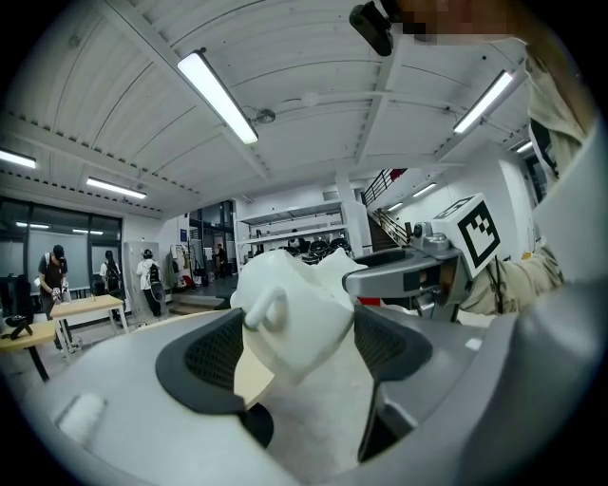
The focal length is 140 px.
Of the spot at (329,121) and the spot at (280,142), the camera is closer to the spot at (329,121).
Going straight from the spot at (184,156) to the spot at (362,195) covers 7.85 metres.
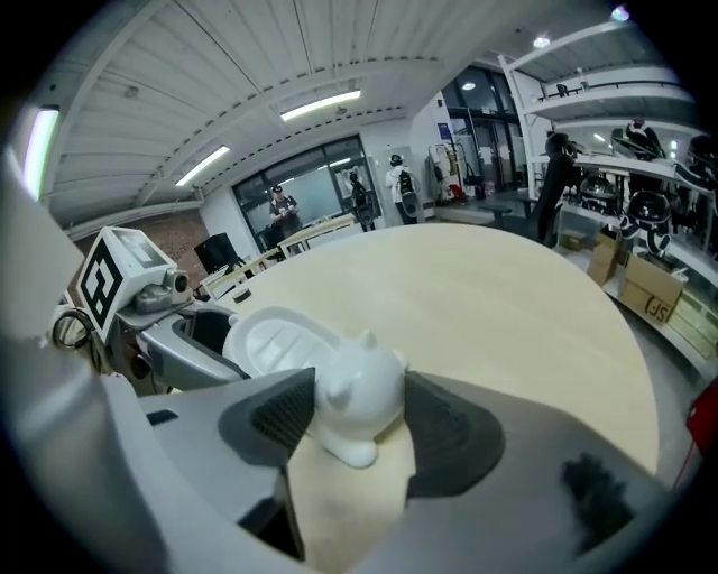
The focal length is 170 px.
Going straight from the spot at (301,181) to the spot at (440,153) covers 3.47 metres.
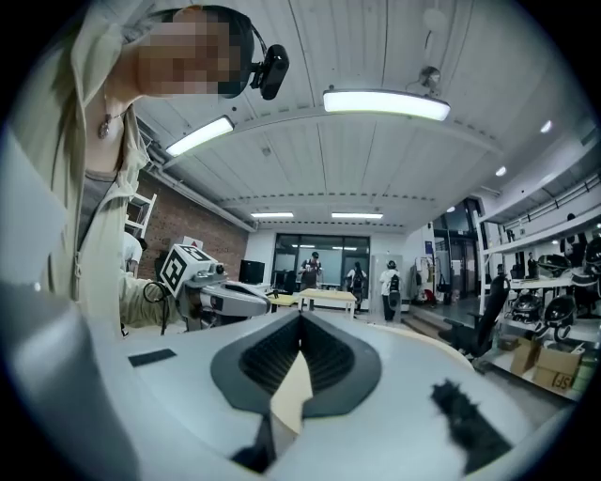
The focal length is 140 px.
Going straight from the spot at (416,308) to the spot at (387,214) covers 2.86 metres.
